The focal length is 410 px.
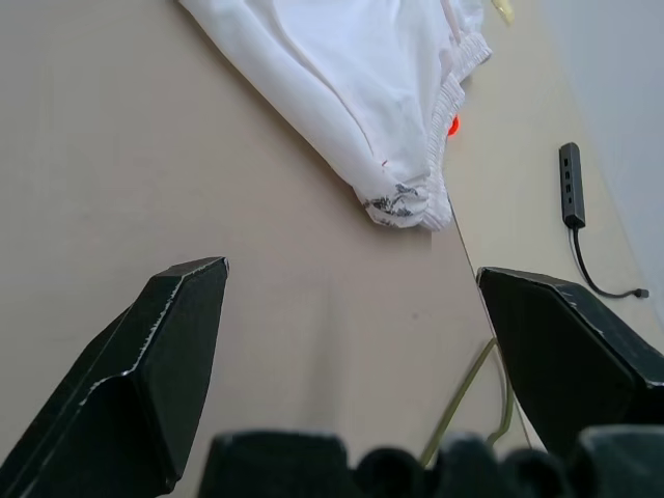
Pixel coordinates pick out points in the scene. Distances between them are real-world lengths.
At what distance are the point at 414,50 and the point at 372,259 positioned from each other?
0.143 meters

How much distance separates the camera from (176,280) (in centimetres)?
7.4

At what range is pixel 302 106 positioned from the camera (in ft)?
0.659

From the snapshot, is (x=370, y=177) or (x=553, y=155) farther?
(x=553, y=155)

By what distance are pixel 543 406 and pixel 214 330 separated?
0.068 m

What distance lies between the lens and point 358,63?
21.9cm

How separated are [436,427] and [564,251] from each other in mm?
282

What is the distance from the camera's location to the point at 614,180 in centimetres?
55.1

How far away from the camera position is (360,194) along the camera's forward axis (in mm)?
218

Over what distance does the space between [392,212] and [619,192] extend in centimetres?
49.0

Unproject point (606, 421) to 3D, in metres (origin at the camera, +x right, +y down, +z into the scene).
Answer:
(0.042, 0.026, 0.061)

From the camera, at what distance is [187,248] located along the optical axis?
0.170 m

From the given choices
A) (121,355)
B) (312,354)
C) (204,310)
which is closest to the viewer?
(121,355)

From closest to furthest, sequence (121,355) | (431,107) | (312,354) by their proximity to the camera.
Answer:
1. (121,355)
2. (312,354)
3. (431,107)

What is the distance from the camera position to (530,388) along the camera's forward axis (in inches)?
3.06

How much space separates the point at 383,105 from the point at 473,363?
0.564 ft

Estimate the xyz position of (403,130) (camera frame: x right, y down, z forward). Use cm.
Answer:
(4.1, -6.3, 22.2)

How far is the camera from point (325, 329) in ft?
0.654

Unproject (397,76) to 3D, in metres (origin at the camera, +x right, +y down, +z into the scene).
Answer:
(0.041, -0.098, 0.235)

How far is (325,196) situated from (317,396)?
0.341 feet

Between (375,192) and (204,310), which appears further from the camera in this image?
(375,192)

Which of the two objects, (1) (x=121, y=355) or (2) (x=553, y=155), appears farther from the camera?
(2) (x=553, y=155)

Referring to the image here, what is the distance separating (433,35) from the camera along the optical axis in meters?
0.275
